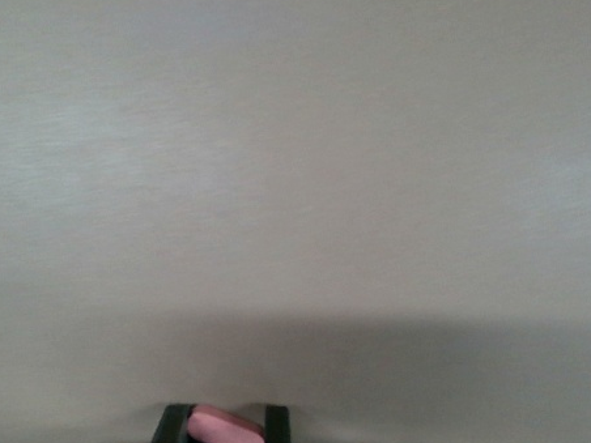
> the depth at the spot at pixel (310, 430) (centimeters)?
~15.8 cm
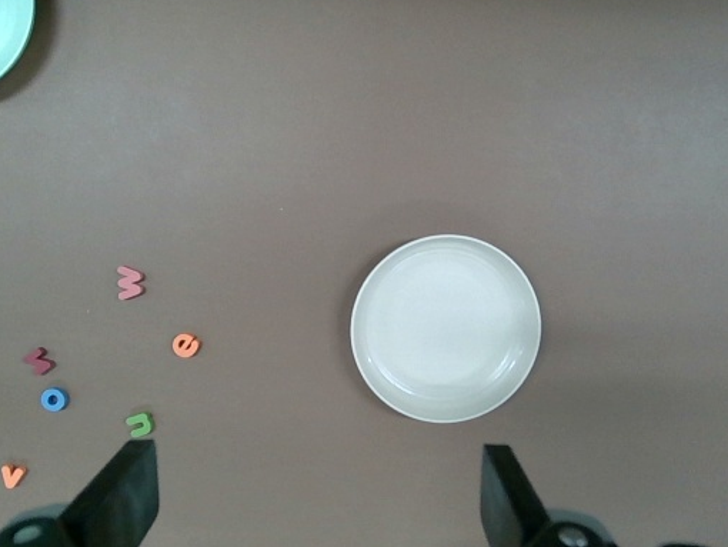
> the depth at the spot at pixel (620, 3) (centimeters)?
~56.0 cm
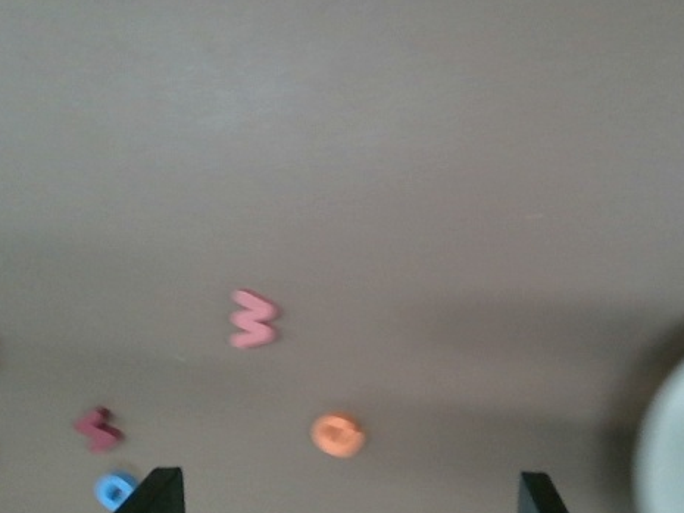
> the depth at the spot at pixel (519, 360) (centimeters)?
~32.9 cm
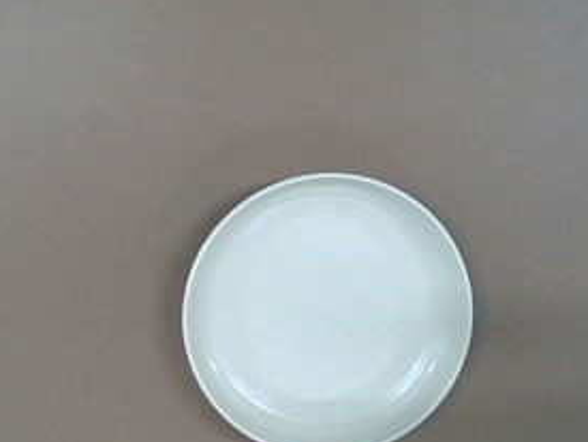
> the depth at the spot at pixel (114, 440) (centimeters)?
~58.6 cm
